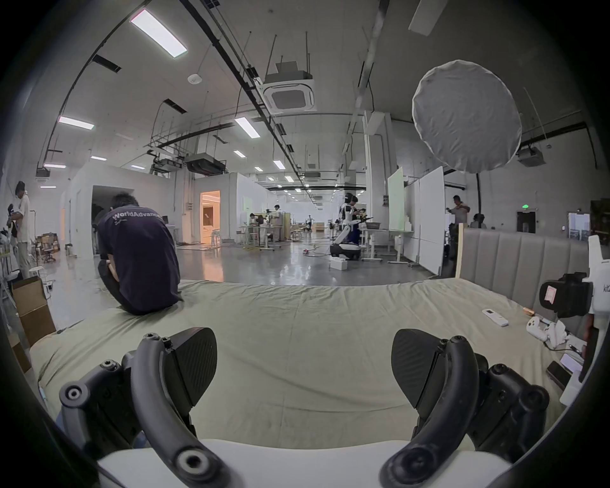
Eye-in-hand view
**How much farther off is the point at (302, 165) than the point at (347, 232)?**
about 3671 millimetres

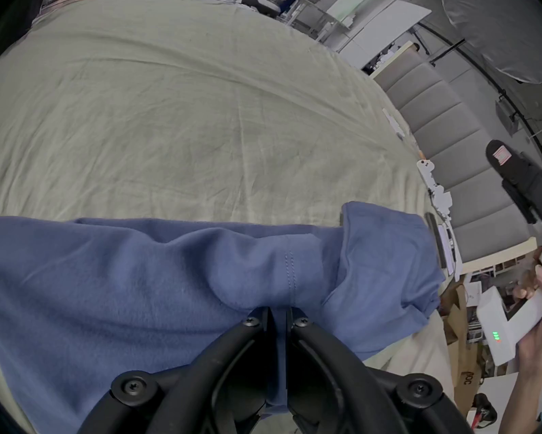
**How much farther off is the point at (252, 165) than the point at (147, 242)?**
about 74 millimetres

